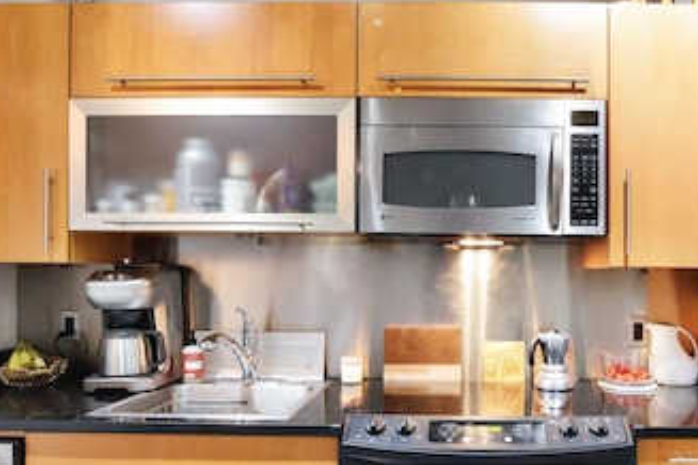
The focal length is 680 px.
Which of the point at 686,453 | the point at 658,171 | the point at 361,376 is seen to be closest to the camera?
the point at 686,453

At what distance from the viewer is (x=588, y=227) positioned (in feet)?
6.61

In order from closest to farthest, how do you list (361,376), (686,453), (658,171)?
(686,453), (658,171), (361,376)

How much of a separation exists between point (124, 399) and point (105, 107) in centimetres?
91

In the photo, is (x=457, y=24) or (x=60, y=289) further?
(x=60, y=289)

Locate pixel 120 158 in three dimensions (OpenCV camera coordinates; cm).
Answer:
(-69, -22, 232)

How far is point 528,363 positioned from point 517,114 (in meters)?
0.89

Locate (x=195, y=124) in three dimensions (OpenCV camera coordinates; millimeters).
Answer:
(-457, -327, 2270)

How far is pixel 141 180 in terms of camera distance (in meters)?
2.31

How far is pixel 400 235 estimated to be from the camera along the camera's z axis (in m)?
2.28

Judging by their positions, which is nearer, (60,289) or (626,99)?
(626,99)

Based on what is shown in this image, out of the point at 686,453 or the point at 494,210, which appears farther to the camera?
the point at 494,210

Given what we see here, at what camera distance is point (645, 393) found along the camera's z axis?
6.82 feet

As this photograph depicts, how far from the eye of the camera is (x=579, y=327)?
2.40m

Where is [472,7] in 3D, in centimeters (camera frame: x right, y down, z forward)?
(39, -69, 211)

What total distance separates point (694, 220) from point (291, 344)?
146 centimetres

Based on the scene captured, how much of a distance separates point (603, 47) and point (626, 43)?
2.9 inches

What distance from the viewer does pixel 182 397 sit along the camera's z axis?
2.44 m

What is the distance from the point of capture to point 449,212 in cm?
209

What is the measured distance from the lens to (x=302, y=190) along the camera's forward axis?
2.20 metres

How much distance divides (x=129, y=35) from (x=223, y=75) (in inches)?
12.5

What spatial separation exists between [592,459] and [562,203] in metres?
0.78

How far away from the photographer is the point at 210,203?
226 cm
